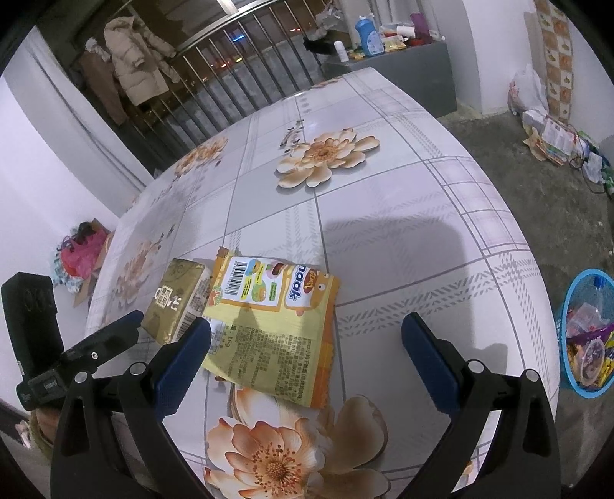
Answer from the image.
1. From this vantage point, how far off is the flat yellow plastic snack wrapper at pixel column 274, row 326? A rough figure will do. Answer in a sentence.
I'd estimate 13cm.
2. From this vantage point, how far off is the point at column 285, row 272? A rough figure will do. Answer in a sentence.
I'd estimate 15cm.
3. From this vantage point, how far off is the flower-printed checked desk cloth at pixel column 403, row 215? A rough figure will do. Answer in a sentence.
I'd estimate 15cm.
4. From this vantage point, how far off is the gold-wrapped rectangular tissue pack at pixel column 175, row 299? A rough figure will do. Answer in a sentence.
I'd estimate 16cm.
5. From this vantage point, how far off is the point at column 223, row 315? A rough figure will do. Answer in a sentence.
I'd estimate 15cm.
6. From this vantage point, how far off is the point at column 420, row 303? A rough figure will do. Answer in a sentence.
I'd estimate 12cm.
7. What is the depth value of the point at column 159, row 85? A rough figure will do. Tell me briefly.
120cm from the camera.
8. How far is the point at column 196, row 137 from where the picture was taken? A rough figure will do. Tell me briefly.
Roughly 211cm from the viewpoint.
